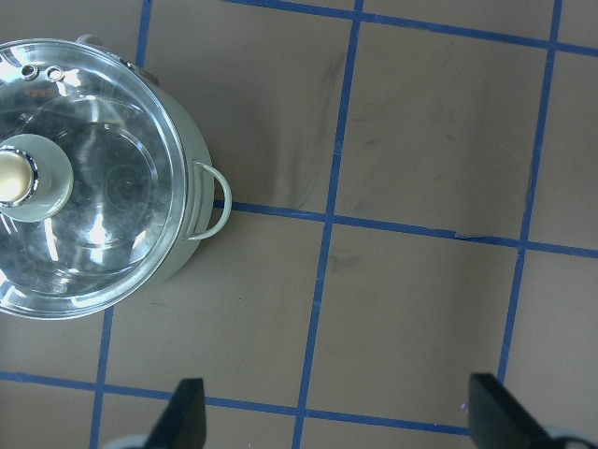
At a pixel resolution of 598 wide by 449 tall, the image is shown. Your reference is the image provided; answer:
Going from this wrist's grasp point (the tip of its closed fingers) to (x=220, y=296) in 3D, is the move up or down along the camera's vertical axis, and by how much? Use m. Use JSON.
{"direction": "down", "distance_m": 0.028}

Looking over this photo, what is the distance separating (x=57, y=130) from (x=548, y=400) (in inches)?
24.63

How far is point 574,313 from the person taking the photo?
1.718 feet

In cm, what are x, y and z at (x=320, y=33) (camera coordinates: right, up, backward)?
(1.8, 21.7, -49.8)

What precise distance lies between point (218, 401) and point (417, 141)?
39.0 cm

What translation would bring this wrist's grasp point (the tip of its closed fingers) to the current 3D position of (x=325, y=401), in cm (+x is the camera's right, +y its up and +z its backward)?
(1.4, -15.7, -36.2)

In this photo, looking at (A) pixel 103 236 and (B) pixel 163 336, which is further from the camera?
(B) pixel 163 336

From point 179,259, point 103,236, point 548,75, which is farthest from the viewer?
point 548,75

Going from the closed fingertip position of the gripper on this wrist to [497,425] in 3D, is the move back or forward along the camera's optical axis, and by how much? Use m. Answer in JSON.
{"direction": "back", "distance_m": 0.036}

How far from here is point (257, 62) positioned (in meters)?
0.498

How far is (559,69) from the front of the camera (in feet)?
1.664

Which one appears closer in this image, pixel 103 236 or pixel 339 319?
pixel 103 236

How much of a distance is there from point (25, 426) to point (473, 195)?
1.977 feet

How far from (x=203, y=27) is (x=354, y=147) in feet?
0.726

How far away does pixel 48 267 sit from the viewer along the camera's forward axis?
40.0 cm

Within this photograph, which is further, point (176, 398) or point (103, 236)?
point (103, 236)

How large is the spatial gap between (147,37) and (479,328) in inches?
20.45

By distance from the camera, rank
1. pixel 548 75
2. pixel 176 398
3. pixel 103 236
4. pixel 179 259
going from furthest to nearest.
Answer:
pixel 548 75 > pixel 179 259 > pixel 103 236 > pixel 176 398

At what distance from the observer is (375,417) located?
1.720 ft

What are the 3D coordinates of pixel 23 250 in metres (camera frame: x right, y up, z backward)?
(-0.261, -0.027, -0.400)

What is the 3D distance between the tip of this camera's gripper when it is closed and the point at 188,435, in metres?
0.057

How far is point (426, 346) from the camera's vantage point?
1.710 feet

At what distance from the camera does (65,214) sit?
0.395 metres

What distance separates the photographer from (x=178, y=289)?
510mm

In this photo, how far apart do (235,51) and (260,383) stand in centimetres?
39.1

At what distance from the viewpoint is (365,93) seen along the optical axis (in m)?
0.503

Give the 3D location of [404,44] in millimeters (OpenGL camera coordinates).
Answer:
(115, 206, -501)
